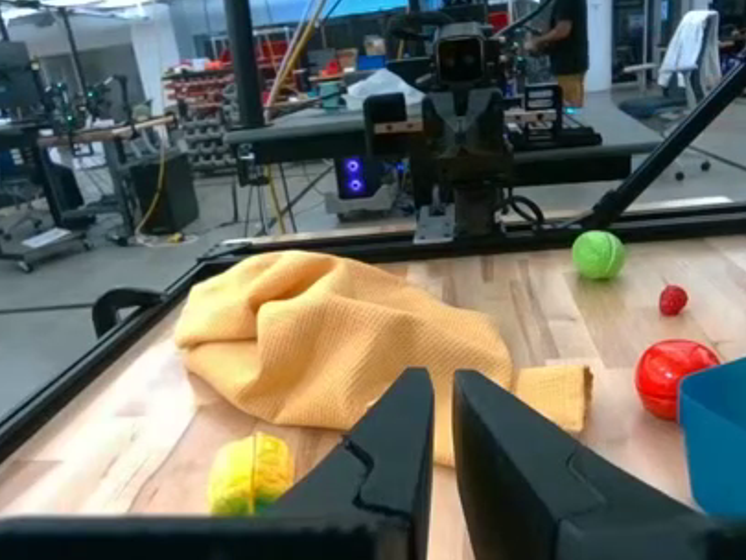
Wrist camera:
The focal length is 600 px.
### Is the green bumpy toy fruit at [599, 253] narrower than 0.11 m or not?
Yes

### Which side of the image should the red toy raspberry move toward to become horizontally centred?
Left

